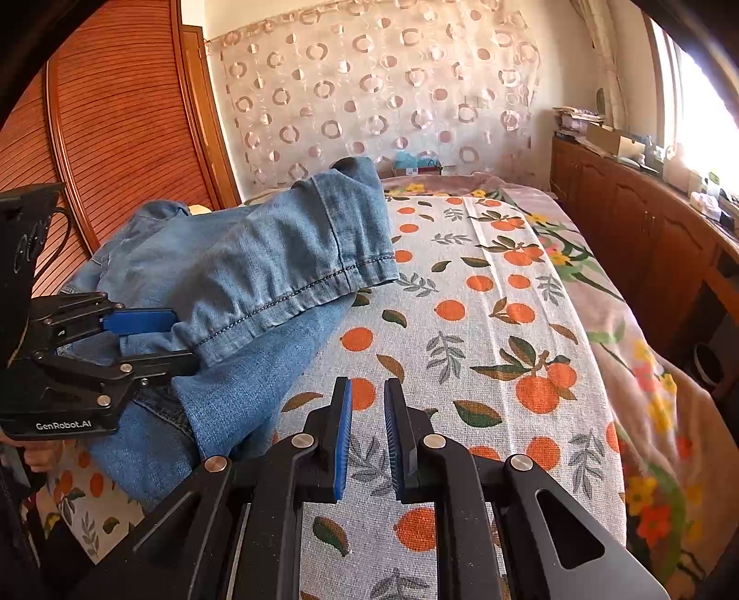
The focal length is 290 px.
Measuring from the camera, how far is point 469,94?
53.36 inches

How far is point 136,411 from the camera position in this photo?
0.108m

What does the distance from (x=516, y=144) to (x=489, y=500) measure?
2087mm

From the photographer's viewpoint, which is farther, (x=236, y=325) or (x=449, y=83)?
(x=449, y=83)

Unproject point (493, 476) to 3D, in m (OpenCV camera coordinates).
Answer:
(0.035, 0.045, 0.066)

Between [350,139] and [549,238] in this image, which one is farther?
[350,139]

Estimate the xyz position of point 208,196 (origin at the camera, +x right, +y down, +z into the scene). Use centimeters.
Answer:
(-74.6, -56.0, 113.2)

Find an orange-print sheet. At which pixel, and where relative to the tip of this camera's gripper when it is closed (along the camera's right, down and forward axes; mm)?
(485, 323), offset (69, -32, 33)

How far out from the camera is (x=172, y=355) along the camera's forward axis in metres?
0.129

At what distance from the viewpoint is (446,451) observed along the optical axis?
0.072m

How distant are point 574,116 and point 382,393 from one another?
198.1 centimetres

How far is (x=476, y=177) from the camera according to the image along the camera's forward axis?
1181mm

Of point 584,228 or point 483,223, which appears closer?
point 483,223

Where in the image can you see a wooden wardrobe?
(115, 138)

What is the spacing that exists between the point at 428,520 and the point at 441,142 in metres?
2.024

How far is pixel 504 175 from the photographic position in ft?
5.401

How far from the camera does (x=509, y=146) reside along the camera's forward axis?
59.33 inches

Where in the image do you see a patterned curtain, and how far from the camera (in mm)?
[369,93], 1473 mm

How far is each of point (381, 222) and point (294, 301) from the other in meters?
0.085

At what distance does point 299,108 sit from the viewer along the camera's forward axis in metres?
1.583
